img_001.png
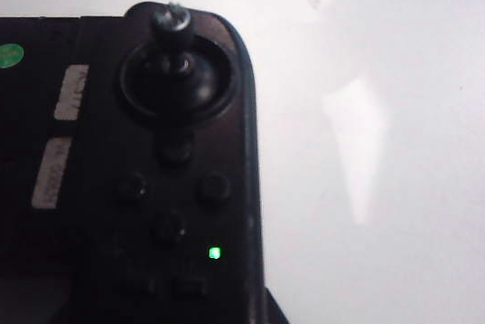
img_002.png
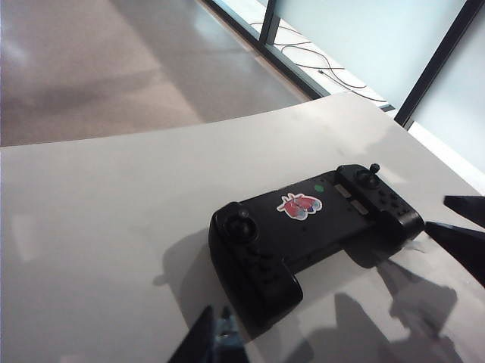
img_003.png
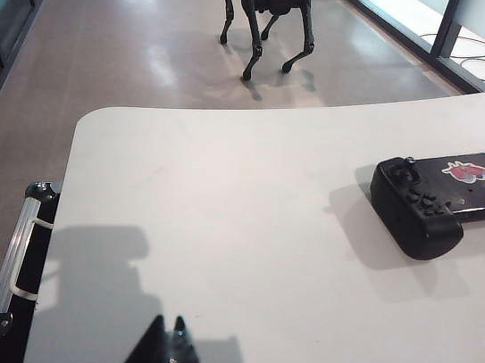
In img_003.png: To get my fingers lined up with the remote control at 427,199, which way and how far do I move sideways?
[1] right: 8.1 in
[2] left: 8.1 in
1
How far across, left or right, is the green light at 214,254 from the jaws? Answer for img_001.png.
Right: 0.4 in.
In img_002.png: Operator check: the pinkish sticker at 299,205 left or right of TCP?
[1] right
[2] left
1
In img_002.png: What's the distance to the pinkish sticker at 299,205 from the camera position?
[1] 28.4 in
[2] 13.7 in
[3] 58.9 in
2
